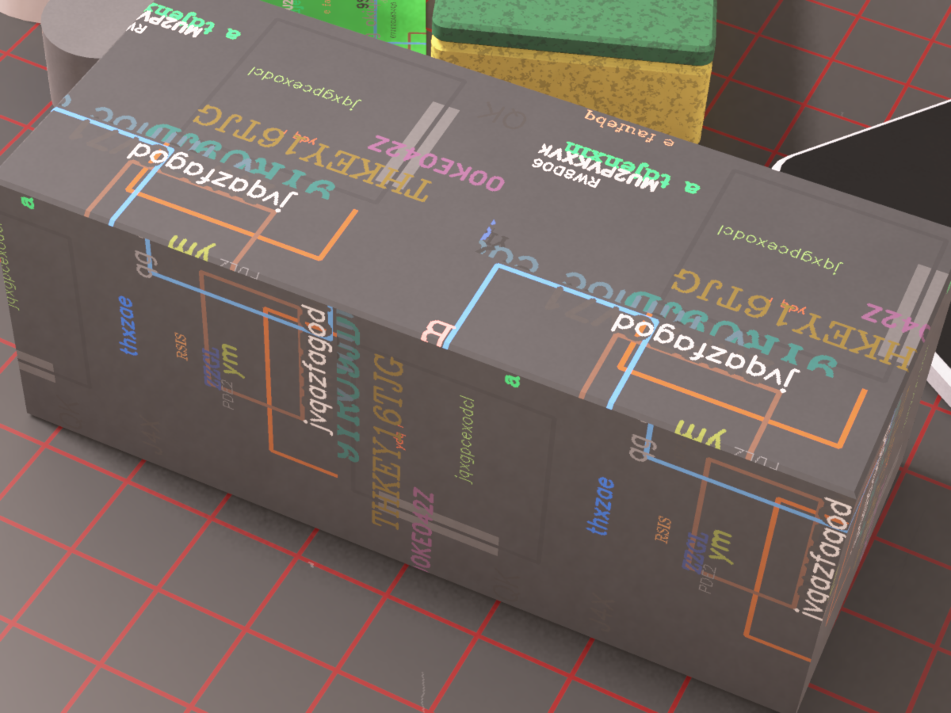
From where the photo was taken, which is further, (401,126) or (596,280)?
(401,126)

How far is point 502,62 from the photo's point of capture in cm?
49.9

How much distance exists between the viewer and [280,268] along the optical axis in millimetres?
384

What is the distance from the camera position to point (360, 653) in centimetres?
41.0

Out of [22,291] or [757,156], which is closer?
[22,291]

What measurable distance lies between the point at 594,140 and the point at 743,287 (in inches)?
1.85

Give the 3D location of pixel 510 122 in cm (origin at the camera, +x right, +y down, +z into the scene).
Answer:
(0.7, -4.6, 41.4)

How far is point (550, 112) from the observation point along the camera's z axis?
41.7 cm

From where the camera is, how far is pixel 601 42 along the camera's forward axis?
491 mm

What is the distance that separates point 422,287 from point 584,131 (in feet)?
0.178

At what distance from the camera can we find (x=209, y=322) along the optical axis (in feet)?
1.306

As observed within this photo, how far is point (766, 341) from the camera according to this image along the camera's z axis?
14.85 inches

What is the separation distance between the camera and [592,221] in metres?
0.396

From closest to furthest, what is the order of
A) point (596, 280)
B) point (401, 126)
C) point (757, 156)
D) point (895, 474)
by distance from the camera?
point (596, 280), point (401, 126), point (895, 474), point (757, 156)

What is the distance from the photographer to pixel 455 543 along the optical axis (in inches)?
16.24

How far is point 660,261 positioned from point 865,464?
0.057 metres

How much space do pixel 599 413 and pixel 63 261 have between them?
11.1cm

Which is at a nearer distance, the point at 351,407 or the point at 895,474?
the point at 351,407

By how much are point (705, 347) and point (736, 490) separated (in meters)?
0.027

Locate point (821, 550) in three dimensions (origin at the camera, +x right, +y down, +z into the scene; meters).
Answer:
(0.060, 0.034, 0.367)

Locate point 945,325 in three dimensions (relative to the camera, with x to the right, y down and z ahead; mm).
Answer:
(104, -7, 466)

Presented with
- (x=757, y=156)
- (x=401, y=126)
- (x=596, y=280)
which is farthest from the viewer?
(x=757, y=156)
